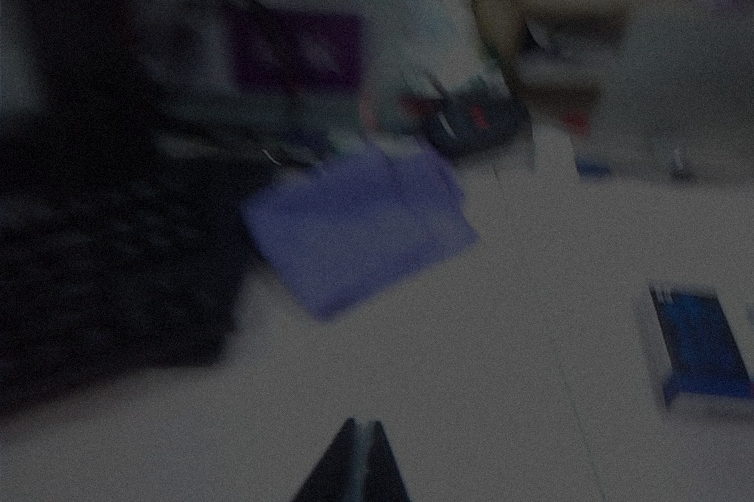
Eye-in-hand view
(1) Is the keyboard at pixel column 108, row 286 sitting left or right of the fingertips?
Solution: Left.
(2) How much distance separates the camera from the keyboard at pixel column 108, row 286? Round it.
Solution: 37 cm.
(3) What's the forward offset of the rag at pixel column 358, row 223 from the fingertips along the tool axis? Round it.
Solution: 34 cm.
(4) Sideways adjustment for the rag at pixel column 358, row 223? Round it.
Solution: 4 cm left.
